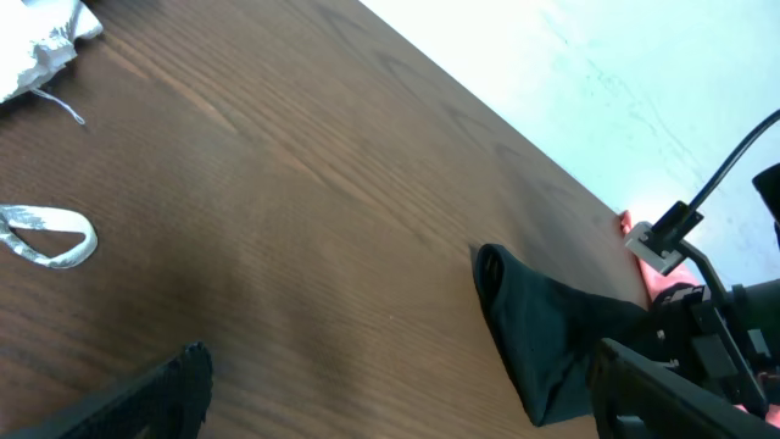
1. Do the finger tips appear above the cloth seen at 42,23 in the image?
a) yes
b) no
b)
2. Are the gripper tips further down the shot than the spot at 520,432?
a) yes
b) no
b)
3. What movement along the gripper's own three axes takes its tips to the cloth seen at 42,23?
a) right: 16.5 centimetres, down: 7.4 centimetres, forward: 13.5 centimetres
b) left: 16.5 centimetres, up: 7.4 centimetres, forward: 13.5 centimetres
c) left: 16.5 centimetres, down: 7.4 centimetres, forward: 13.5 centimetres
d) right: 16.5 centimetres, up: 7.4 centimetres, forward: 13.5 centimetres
b)
